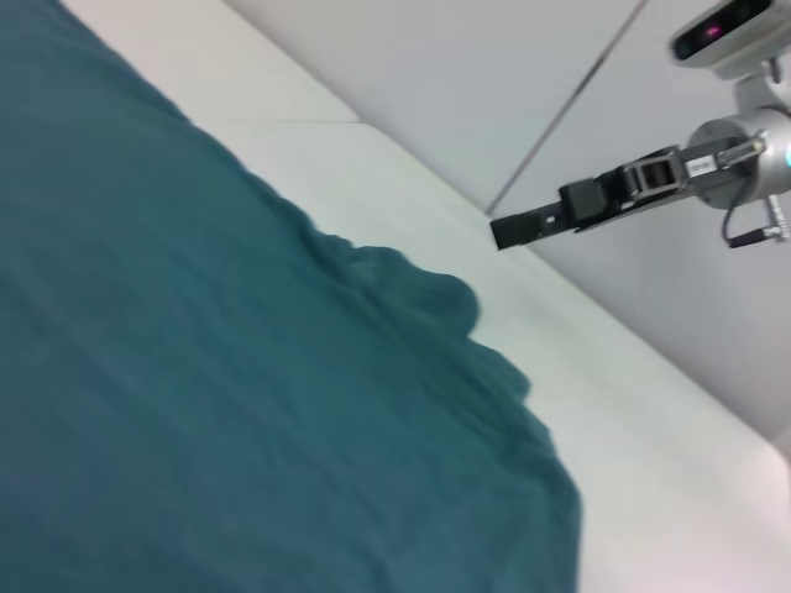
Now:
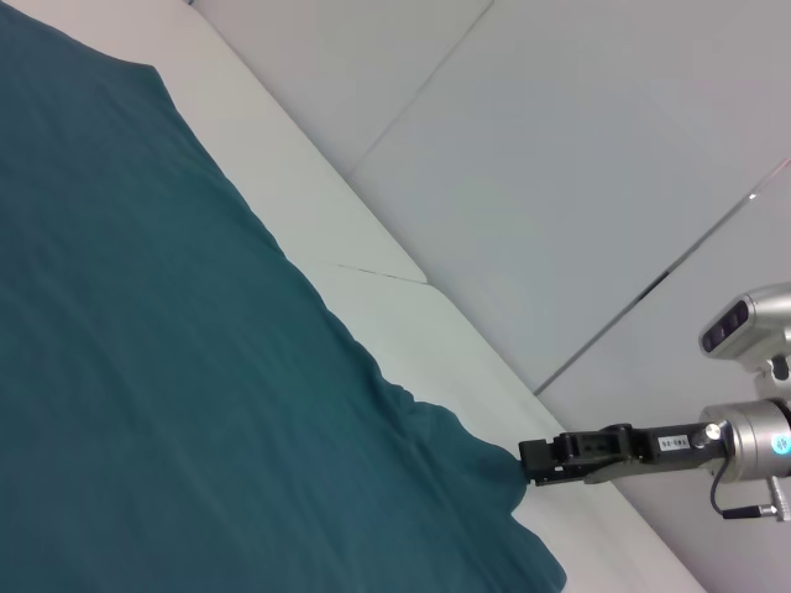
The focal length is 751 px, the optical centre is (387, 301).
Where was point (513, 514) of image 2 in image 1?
[470, 336]
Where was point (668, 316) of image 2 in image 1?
[606, 107]
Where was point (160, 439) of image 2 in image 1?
[75, 341]
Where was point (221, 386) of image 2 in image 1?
[137, 273]
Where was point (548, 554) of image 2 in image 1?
[509, 366]
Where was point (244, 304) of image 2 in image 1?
[150, 183]
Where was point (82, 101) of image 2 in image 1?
out of view
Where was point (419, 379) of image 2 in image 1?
[360, 224]
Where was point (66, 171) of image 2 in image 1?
out of view
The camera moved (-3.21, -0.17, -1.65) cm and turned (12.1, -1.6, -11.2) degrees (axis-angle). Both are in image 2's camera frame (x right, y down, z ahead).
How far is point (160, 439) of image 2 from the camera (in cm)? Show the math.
In image 1: (75, 341)
Lens distortion: small
Corrected for the turn = (75, 341) rotated by (-12.1, 1.6, 11.2) degrees = (74, 440)
Disparity in x = 74 - 160 = -86 px
Pixels from centre = 74 - 387 = -313 px
Depth = (focal length × move right - pixels from centre × move ahead) / disparity = (751 × (-3.21) - (-313) × (-1.65)) / (-86) = (-2410.71 - 516.45) / (-86) = -2927.16 / (-86) = 34.0 cm
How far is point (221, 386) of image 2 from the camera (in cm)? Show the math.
In image 1: (137, 273)
Lens distortion: small
Corrected for the turn = (137, 273) rotated by (-12.1, 1.6, 11.2) degrees = (153, 385)
Disparity in x = 153 - 221 = -68 px
Pixels from centre = 153 - 387 = -234 px
Depth = (focal length × move right - pixels from centre × move ahead) / disparity = (751 × (-3.21) - (-234) × (-1.65)) / (-68) = (-2410.71 - 386.1) / (-68) = -2796.81 / (-68) = 41.1 cm
